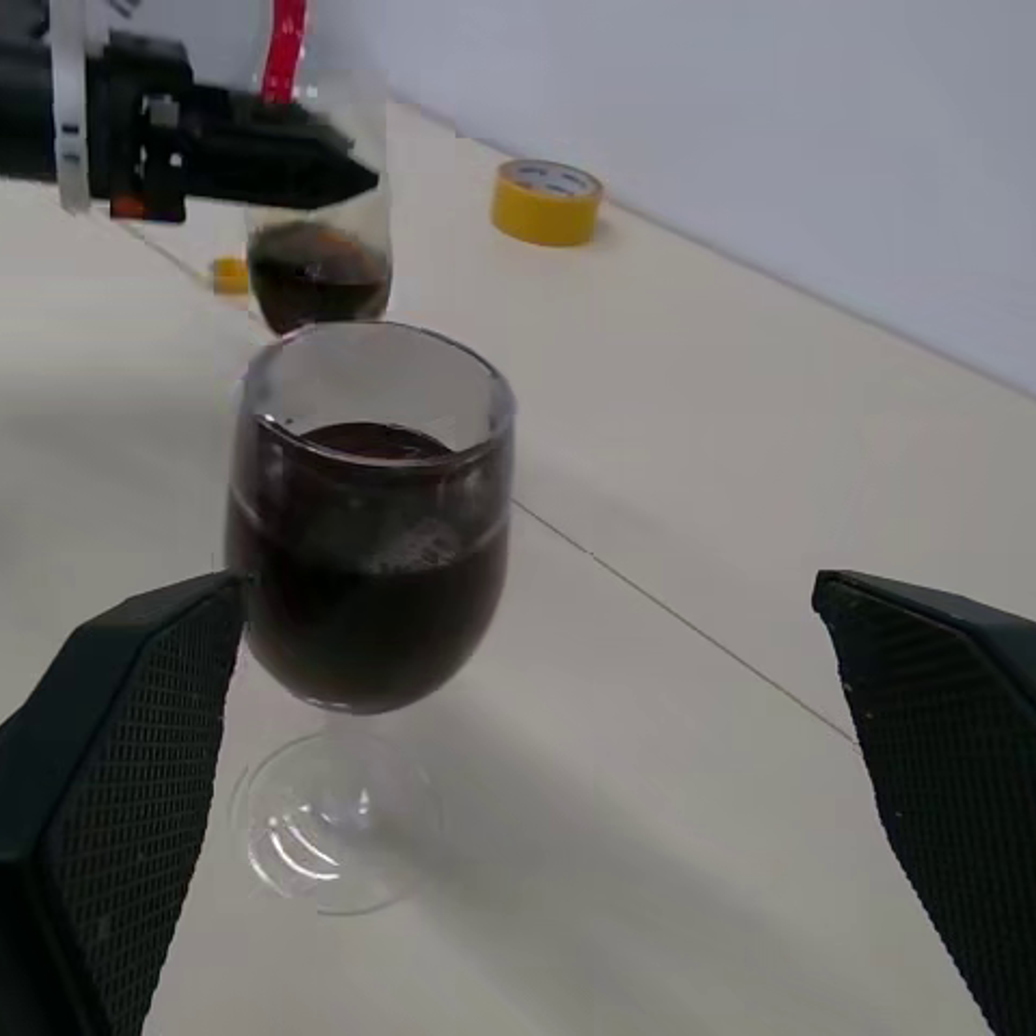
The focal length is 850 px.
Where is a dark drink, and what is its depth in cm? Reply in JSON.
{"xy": [372, 562], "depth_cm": 18.9}
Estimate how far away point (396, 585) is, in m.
0.19
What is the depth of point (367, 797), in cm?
30.0
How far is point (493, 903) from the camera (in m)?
0.28
